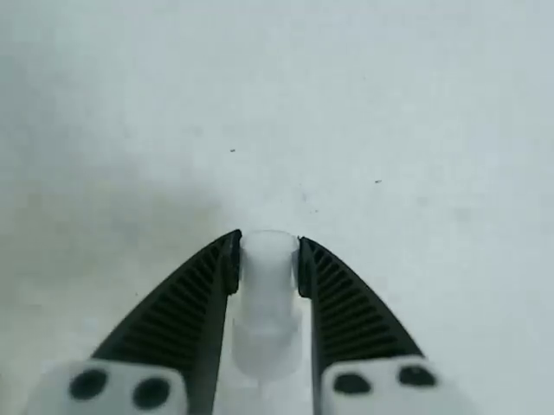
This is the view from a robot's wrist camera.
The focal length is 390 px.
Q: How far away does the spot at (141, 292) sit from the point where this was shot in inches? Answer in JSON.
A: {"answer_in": 6.7}
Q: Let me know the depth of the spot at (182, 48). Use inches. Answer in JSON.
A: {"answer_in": 6.1}
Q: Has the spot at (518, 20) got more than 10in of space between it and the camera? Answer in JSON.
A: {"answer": false}
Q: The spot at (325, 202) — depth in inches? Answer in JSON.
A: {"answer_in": 6.6}
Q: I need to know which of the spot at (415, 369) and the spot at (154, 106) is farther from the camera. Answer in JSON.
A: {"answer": "spot at (154, 106)"}
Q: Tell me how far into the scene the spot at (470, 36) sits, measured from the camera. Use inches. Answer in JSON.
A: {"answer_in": 6.2}
